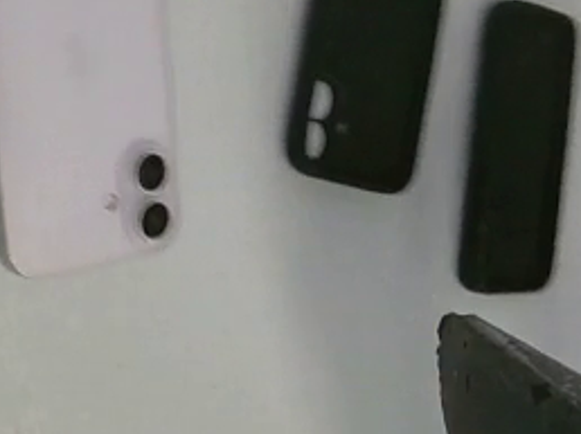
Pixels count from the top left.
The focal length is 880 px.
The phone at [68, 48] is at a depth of 30 centimetres.
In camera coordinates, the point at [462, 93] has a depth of 45 centimetres.
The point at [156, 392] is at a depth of 34 centimetres.
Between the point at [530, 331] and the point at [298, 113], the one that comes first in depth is the point at [298, 113].
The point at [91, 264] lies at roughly 31 centimetres from the camera.
